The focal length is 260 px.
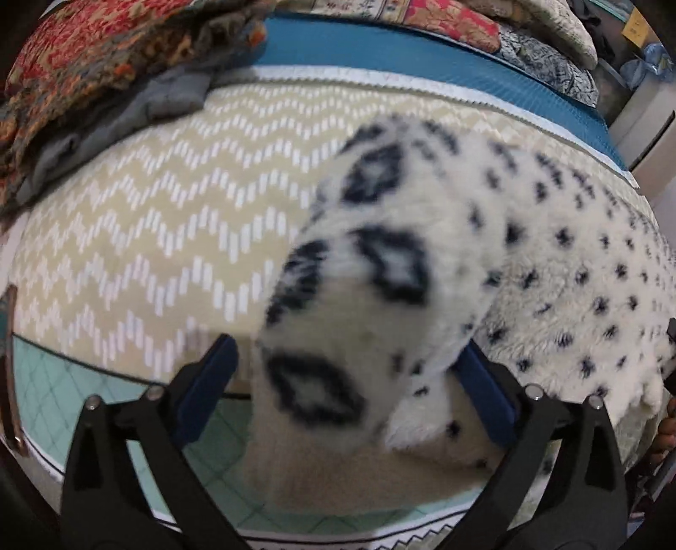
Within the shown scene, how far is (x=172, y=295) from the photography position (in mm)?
99

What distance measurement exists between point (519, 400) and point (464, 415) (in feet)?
0.083

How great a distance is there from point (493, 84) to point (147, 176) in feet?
1.454

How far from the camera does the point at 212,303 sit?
0.333 ft

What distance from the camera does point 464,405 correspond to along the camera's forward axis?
0.263 ft

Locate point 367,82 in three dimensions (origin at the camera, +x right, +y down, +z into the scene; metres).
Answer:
(0.027, -0.182, 0.208)

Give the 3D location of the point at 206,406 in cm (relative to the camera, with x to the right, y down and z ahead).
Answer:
(-4.5, 4.7, 7.1)

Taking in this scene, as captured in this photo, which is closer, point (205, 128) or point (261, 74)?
point (205, 128)

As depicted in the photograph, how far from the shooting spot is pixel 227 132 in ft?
0.499

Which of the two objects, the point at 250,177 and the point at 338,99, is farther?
the point at 338,99

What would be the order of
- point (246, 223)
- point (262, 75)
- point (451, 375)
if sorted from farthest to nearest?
point (262, 75) > point (246, 223) > point (451, 375)

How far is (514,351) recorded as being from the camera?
0.090m

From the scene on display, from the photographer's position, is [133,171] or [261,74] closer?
[133,171]

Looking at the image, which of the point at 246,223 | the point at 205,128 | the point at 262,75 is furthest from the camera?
the point at 262,75

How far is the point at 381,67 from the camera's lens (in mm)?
230

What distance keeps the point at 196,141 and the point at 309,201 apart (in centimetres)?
9.8

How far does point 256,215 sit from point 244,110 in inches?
4.41

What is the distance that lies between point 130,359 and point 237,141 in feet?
0.468

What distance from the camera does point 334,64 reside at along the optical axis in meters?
0.221

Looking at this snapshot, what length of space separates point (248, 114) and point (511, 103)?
0.342 m

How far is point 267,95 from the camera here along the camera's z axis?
0.593ft

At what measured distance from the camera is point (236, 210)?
12.4cm

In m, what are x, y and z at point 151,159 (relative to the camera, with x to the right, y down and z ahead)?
(-0.129, -0.074, 0.132)
